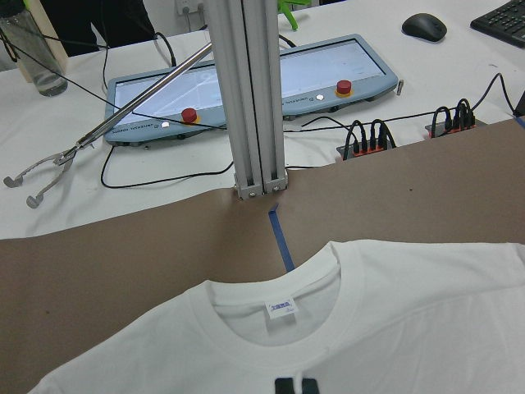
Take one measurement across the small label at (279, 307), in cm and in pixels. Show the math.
Physical size ≈ 2.9 cm
Edges: (267, 311), (295, 304)
Apparent size = √((295 − 267)² + (311 − 304)²) = 29 px
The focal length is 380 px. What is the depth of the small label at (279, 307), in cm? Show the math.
Depth = focal length × physical size / apparent size = 380 × 2.9 / 29 = 38.0 cm
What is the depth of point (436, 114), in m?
0.66
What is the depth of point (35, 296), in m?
0.44
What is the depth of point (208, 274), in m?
0.44
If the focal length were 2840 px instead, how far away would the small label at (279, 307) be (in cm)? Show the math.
Depth = focal length × physical size / apparent size = 2840 × 2.9 / 29 = 284.0 cm
